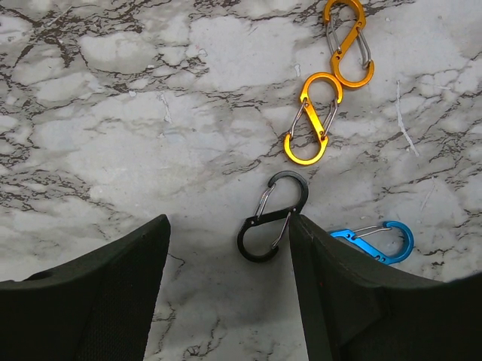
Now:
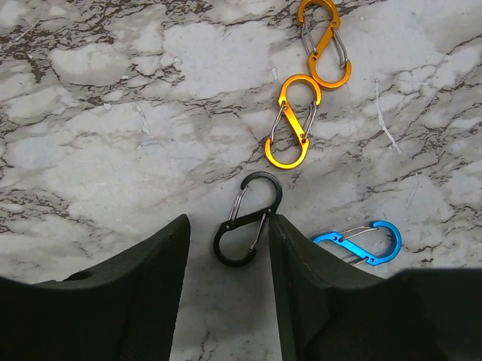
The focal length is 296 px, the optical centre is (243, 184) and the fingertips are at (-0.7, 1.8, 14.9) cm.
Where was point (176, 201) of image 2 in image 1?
[194, 190]
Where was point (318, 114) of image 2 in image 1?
[338, 113]
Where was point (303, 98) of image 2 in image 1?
[325, 96]
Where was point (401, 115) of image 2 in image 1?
[420, 118]
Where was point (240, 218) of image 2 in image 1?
[265, 215]
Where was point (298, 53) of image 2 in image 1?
[322, 51]
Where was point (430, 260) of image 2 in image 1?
[441, 263]
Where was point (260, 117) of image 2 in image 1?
[281, 113]
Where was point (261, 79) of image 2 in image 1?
[284, 75]
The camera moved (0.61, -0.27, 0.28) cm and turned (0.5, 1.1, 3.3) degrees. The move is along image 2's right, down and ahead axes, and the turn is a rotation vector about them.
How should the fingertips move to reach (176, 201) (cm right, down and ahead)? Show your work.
In image 1: (194, 190)
Lens distortion: small
With the camera's turn undone = (194, 190) rotated by (-0.5, -1.1, -3.3) degrees = (189, 196)
Shift in x = 189 - 176 = 13 px
Pixels from centre = 189 - 243 = -54 px
Depth = (focal length · move right - pixels from centre · move ahead) / shift = (296 · 0.61 - (-54) · 0.28) / 13 = (180.56 - (-15.12)) / 13 = 195.68 / 13 = 15.1 cm
Right of the camera = (x - centre x) · depth / focal length = (176 - 243) · 15.1 / 296 = -3.4 cm
Down from the camera = (y - centre y) · depth / focal length = (201 - 184) · 15.1 / 296 = 0.9 cm
From the fingertips = (right, down, depth) - fingertips = (-3.4, 0.9, 15.1) - (-0.7, 1.8, 14.9) = (-2.7, -0.9, 0.2) cm
If I closed now, would that point be between the fingertips? maybe
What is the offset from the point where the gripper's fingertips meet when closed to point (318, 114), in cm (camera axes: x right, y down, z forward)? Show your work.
In image 1: (338, 113)
Lens distortion: small
With the camera's turn undone = (338, 113) rotated by (-0.5, -1.1, -3.3) degrees = (327, 111)
Shift in x = 327 - 318 = 9 px, too small to triangulate
Depth by eye ≈ 15.9 cm
Right of the camera = (x - centre x) · depth / focal length = (318 - 243) · 15.9 / 296 = 4.0 cm
Down from the camera = (y - centre y) · depth / focal length = (114 - 184) · 15.9 / 296 = -3.8 cm
From the fingertips = (right, down, depth) - fingertips = (4.0, -3.8, 15.9) - (-0.7, 1.8, 14.9) = (4.7, -5.6, 1.0) cm
If I closed now, would that point be between the fingertips? no
